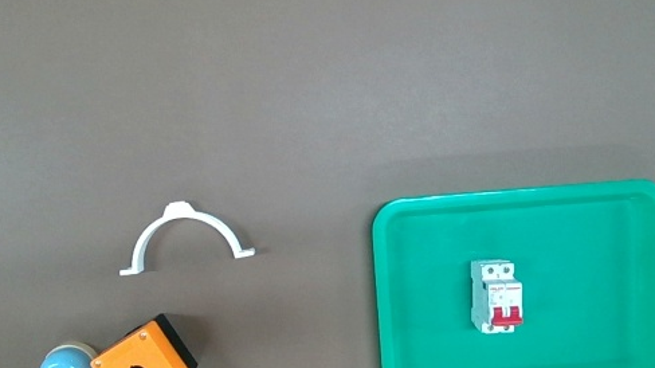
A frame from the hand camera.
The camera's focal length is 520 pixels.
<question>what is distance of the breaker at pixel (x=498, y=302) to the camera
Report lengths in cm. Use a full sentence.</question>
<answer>From the viewpoint of this photo, the breaker at pixel (x=498, y=302) is 53.9cm away.</answer>
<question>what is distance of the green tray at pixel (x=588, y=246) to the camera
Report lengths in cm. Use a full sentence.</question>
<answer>From the viewpoint of this photo, the green tray at pixel (x=588, y=246) is 59.9cm away.</answer>
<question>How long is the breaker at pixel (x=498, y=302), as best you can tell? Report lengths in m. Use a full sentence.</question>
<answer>At full length, the breaker at pixel (x=498, y=302) measures close to 0.076m.</answer>
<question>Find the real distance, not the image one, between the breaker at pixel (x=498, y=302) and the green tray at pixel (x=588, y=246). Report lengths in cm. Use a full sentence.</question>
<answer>The distance of the breaker at pixel (x=498, y=302) from the green tray at pixel (x=588, y=246) is about 14.9cm.</answer>
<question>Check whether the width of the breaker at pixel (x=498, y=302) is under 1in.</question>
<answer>no</answer>
